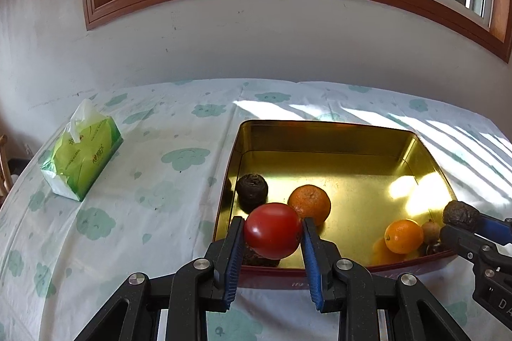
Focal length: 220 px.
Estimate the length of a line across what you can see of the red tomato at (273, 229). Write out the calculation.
True size ≈ 3.0 cm
Edges: (273, 202), (273, 259)
Apparent size = 259 − 202 = 57 px
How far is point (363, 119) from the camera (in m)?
0.364
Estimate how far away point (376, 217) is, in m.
0.216
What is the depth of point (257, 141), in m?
0.275
